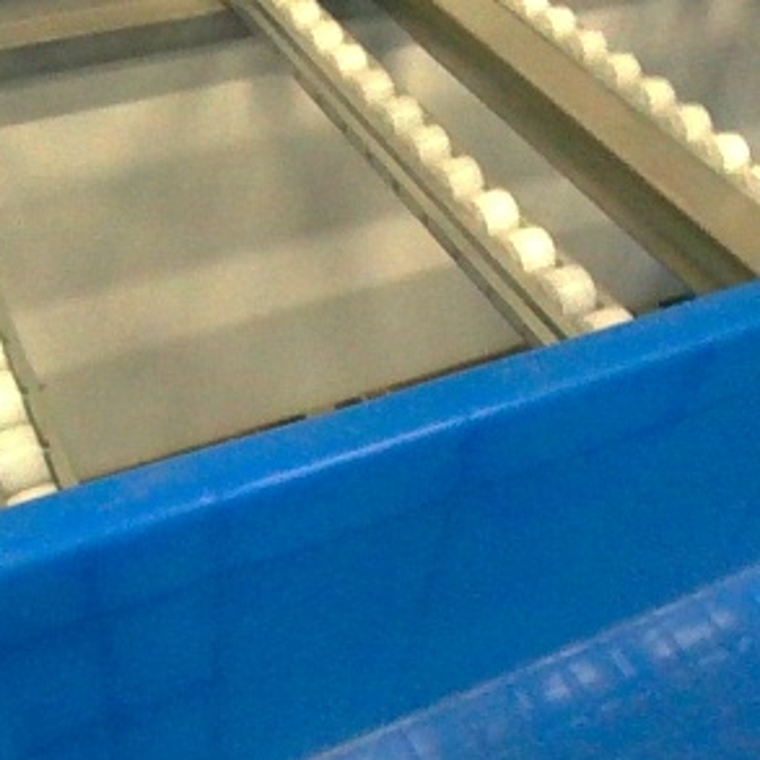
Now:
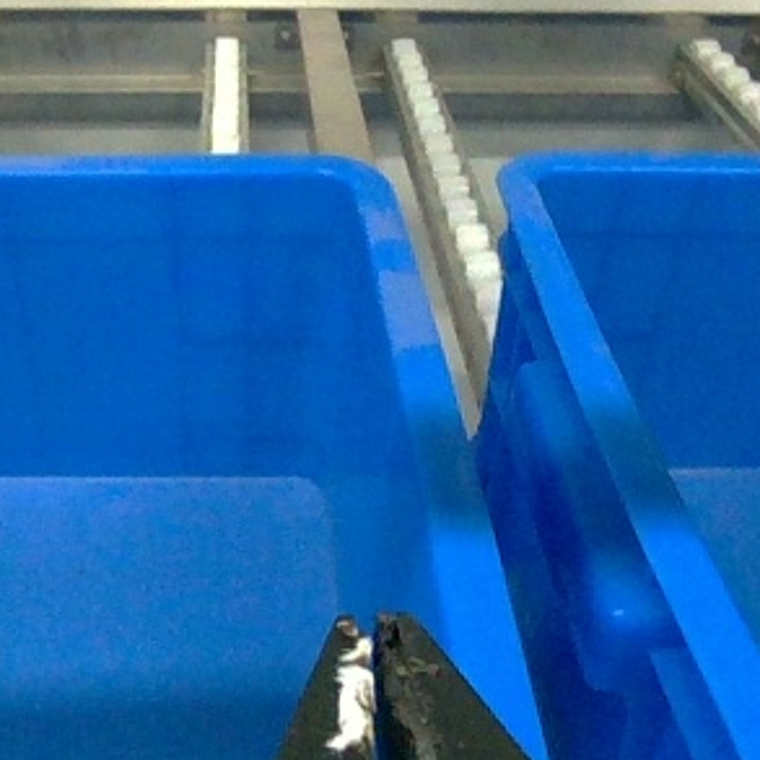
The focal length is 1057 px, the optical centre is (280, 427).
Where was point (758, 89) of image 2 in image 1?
[309, 2]
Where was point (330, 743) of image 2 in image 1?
on the gripper
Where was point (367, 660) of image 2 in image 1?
on the gripper
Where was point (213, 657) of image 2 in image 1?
out of view
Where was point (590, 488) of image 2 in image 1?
out of view
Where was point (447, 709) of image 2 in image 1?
on the gripper
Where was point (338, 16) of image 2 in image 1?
out of view
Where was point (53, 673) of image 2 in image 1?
out of view
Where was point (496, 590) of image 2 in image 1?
out of view
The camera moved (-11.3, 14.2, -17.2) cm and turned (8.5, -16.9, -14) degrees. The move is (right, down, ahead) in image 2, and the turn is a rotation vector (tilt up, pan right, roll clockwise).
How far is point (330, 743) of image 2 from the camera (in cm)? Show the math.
Match in image 1: it moves with the camera, so can't triangulate
Depth ≈ 8.0 cm
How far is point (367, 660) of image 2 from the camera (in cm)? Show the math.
Match in image 1: it moves with the camera, so can't triangulate
Depth ≈ 9.9 cm
